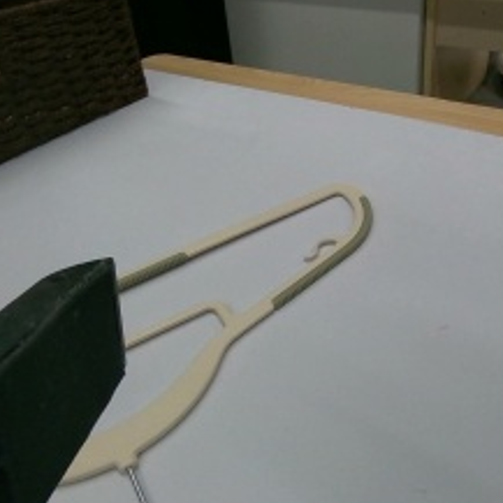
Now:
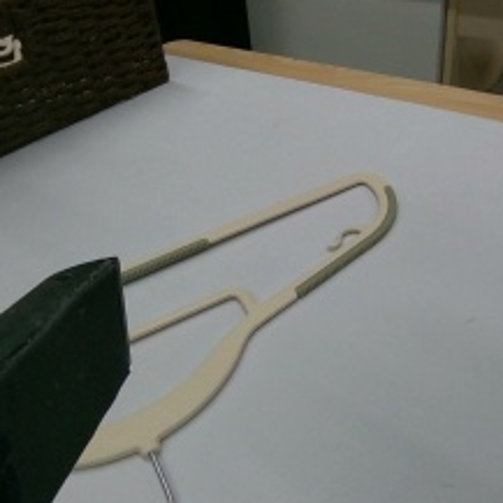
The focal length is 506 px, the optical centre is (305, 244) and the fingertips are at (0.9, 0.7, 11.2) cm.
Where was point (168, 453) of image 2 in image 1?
[145, 467]
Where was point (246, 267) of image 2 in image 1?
[224, 280]
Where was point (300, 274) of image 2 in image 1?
[277, 286]
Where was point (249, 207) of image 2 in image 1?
[226, 220]
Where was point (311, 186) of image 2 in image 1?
[288, 198]
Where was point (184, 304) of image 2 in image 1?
[161, 318]
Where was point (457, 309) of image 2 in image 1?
[434, 316]
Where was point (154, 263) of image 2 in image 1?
[133, 277]
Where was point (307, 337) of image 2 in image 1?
[284, 347]
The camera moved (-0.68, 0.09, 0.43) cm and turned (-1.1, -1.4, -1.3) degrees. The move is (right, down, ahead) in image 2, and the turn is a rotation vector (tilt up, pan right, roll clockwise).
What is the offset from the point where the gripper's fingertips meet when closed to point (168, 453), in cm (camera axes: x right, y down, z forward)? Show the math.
In image 1: (145, 467)
Lens distortion: small
With the camera's turn undone = (145, 467) rotated by (1.1, 1.4, 1.3) degrees = (155, 450)
Disparity in x = 155 - 168 = -13 px
Pixels from centre = 155 - 305 = -150 px
Depth = (focal length × move right - pixels from centre × move ahead) / disparity = (506 × (-0.68) - (-150) × 0.43) / (-13) = (-344.08 - (-64.5)) / (-13) = -279.58 / (-13) = 21.5 cm
Right of the camera = (x - centre x) × depth / focal length = (168 - 305) × 21.5 / 506 = -5.8 cm
Down from the camera = (y - centre y) × depth / focal length = (453 - 244) × 21.5 / 506 = 8.9 cm
From the fingertips = (right, down, depth) - fingertips = (-5.8, 8.9, 21.5) - (0.9, 0.7, 11.2) = (-6.7, 8.2, 10.3) cm
Would closing now pinch that exact spot? no
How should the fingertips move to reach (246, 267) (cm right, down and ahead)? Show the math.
In image 1: (224, 280)
Lens distortion: small
With the camera's turn undone = (224, 280) rotated by (1.1, 1.4, 1.3) degrees = (236, 268)
Disparity in x = 236 - 246 = -10 px
Pixels from centre = 236 - 305 = -69 px
Depth = (focal length × move right - pixels from centre × move ahead) / disparity = (506 × (-0.68) - (-69) × 0.43) / (-10) = (-344.08 - (-29.67)) / (-10) = -314.41 / (-10) = 31.4 cm
Right of the camera = (x - centre x) × depth / focal length = (246 - 305) × 31.4 / 506 = -3.7 cm
Down from the camera = (y - centre y) × depth / focal length = (267 - 244) × 31.4 / 506 = 1.4 cm
From the fingertips = (right, down, depth) - fingertips = (-3.7, 1.4, 31.4) - (0.9, 0.7, 11.2) = (-4.6, 0.7, 20.2) cm
Would closing now pinch that exact spot? no
